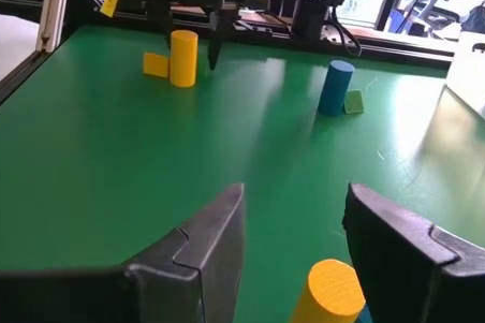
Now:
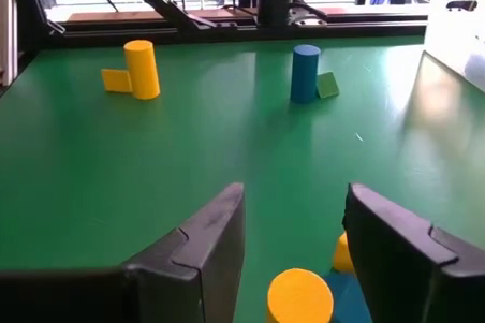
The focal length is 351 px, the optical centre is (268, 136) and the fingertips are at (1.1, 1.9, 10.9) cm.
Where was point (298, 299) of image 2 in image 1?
[335, 285]
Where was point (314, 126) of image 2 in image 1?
[337, 138]
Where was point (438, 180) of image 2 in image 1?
[450, 207]
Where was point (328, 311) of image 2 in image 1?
[361, 299]
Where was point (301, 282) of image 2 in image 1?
[336, 270]
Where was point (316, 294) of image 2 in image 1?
[349, 281]
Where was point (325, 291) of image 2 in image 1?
[356, 281]
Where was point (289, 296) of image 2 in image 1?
[327, 281]
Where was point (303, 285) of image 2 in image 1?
[338, 273]
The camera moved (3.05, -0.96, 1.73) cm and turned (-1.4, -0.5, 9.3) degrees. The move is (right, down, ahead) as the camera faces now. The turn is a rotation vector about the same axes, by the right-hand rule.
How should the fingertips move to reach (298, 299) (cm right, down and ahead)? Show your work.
In image 1: (335, 285)
Lens distortion: small
Corrected for the turn = (335, 285) rotated by (1.4, 0.5, -9.3) degrees = (360, 262)
Shift in x = 360 - 298 = 62 px
Pixels from centre = 360 - 268 = 92 px
Depth = (focal length × move right - pixels from centre × move ahead) / shift = (351 × 3.05 - 92 × 1.73) / 62 = (1070.55 - 159.16) / 62 = 911.39 / 62 = 14.7 cm
Right of the camera = (x - centre x) × depth / focal length = (298 - 268) × 14.7 / 351 = 1.3 cm
Down from the camera = (y - centre y) × depth / focal length = (299 - 136) × 14.7 / 351 = 6.8 cm
Offset = (right, down, depth) - fingertips = (1.3, 6.8, 14.7) - (1.1, 1.9, 10.9) = (0.2, 4.9, 3.8) cm
Would the fingertips close on that exact spot? no
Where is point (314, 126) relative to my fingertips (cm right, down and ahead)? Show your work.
In image 1: (337, 138)
Lens distortion: small
Corrected for the turn = (337, 138) rotated by (1.4, 0.5, -9.3) degrees = (339, 118)
Shift in x = 339 - 314 = 25 px
Pixels from centre = 339 - 268 = 71 px
Depth = (focal length × move right - pixels from centre × move ahead) / shift = (351 × 3.05 - 71 × 1.73) / 25 = (1070.55 - 122.83) / 25 = 947.72 / 25 = 37.9 cm
Right of the camera = (x - centre x) × depth / focal length = (314 - 268) × 37.9 / 351 = 5.0 cm
Down from the camera = (y - centre y) × depth / focal length = (126 - 136) × 37.9 / 351 = -1.1 cm
Offset = (right, down, depth) - fingertips = (5.0, -1.1, 37.9) - (1.1, 1.9, 10.9) = (3.9, -3.0, 27.0) cm
Would the fingertips close on that exact spot? no
